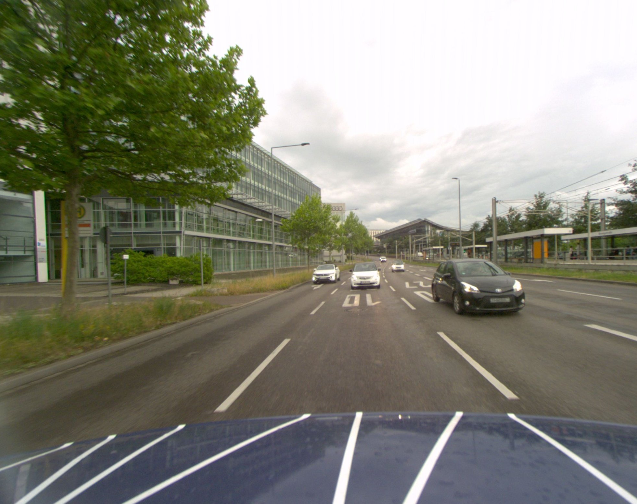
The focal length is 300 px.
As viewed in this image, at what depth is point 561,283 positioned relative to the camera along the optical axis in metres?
13.9

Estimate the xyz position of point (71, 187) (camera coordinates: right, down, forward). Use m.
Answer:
(-5.50, -1.43, 7.69)

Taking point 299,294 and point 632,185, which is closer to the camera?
point 299,294

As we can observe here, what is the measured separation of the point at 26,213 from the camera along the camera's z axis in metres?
27.8

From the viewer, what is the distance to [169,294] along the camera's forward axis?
1819 cm

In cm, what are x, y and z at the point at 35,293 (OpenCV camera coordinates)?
(-1620, 248, 1975)

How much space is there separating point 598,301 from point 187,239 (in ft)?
105

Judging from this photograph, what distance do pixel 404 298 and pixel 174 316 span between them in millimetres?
8355

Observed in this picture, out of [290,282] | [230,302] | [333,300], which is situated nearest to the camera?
[333,300]

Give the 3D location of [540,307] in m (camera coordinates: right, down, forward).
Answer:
(6.91, 1.69, 8.22)

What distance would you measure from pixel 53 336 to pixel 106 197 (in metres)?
6.24

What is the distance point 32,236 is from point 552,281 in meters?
38.3

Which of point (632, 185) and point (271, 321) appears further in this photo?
point (632, 185)

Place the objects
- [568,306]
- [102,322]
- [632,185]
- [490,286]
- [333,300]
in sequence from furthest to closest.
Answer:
[632,185] > [333,300] > [568,306] > [102,322] > [490,286]

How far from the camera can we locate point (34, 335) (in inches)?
251

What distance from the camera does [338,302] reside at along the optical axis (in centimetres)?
1237

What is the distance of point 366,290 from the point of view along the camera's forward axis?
54.1 ft

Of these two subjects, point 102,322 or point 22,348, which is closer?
point 22,348

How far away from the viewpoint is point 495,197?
2747 centimetres

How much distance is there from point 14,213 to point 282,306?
2793cm

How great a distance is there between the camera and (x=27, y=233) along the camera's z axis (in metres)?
27.7

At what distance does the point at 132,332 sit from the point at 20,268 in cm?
2805

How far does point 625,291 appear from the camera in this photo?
9.95 m
